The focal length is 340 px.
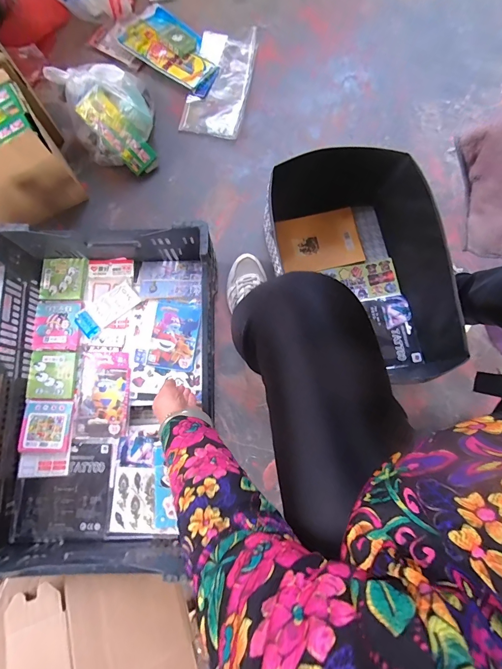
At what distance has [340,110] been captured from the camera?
0.927 metres

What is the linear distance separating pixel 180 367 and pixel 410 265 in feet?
1.802

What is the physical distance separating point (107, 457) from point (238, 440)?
26.6cm

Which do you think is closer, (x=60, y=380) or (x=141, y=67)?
(x=60, y=380)

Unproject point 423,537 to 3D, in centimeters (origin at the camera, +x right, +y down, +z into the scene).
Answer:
(9.7, 11.4, 18.9)

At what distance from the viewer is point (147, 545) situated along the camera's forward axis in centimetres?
61.2

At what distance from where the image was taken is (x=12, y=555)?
22.57 inches

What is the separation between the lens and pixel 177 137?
2.885ft

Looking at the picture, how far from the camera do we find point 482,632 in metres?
0.136

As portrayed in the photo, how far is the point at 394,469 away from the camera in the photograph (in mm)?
235

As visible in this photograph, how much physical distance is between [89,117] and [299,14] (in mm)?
726

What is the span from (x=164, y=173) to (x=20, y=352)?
551 mm

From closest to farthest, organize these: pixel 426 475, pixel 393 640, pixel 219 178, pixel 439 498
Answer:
1. pixel 393 640
2. pixel 439 498
3. pixel 426 475
4. pixel 219 178

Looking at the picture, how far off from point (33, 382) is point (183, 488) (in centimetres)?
48.6

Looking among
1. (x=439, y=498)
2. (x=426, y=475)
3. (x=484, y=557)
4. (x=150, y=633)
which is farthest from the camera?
(x=150, y=633)

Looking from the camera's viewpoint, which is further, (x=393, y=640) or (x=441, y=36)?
(x=441, y=36)

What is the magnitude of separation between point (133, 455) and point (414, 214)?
75.6 centimetres

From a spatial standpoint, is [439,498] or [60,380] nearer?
[439,498]

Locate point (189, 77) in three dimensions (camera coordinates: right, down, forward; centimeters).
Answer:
(-16.3, -68.5, 89.5)

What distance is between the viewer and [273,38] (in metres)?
0.965

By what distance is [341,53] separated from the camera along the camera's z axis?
3.175ft

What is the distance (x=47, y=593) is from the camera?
60.3 cm

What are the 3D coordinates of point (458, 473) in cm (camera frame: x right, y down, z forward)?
(12.6, 8.4, 20.4)
